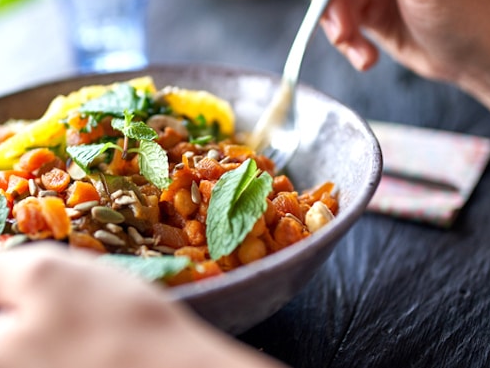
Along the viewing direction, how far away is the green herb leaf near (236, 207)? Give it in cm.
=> 44.9 centimetres
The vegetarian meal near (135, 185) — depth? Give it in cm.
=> 47.8 centimetres
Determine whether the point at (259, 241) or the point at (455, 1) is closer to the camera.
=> the point at (259, 241)
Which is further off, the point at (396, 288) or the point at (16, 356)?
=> the point at (396, 288)
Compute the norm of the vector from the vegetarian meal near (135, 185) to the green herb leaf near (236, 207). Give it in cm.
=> 5.2 centimetres
